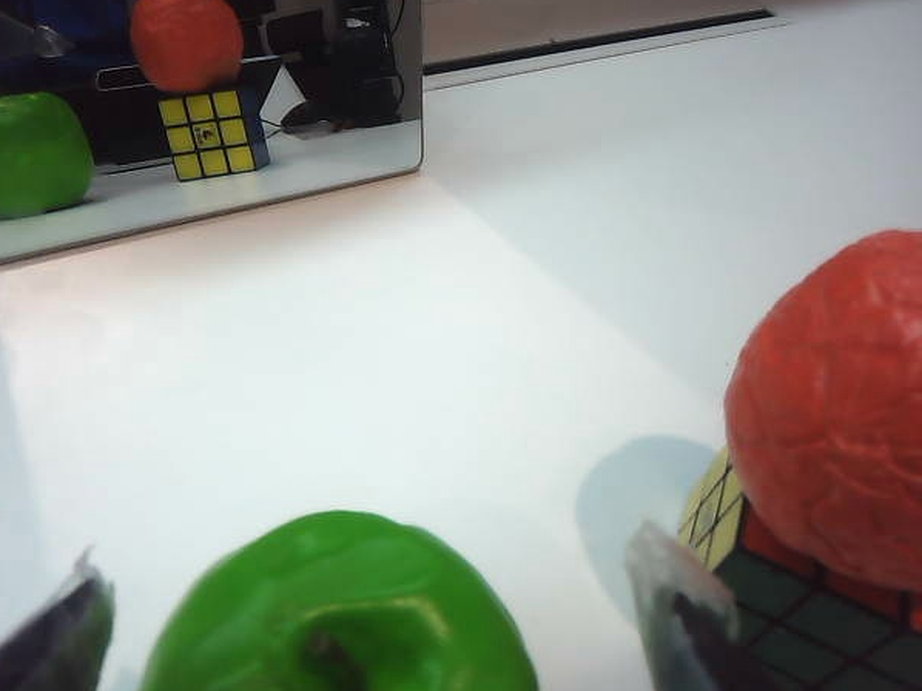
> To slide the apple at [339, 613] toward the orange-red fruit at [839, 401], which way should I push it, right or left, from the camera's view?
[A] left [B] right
B
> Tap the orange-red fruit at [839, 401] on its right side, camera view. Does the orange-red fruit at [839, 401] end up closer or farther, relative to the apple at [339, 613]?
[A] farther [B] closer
B
